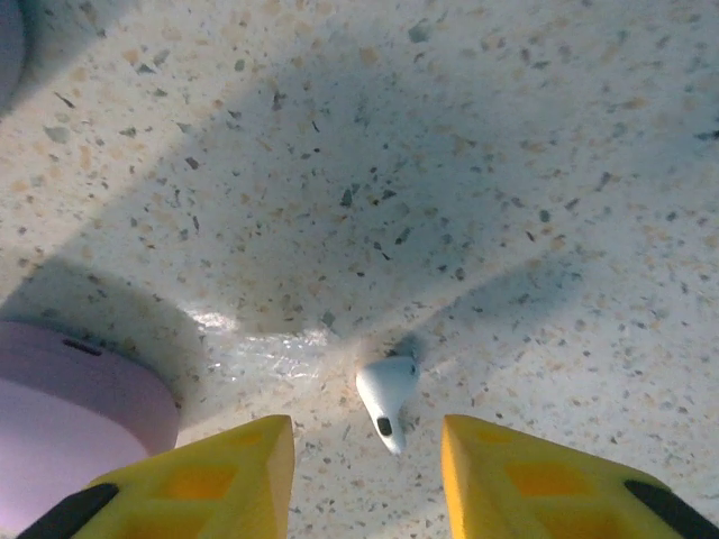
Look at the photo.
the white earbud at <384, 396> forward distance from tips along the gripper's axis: 1.5 centimetres
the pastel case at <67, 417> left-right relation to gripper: Left
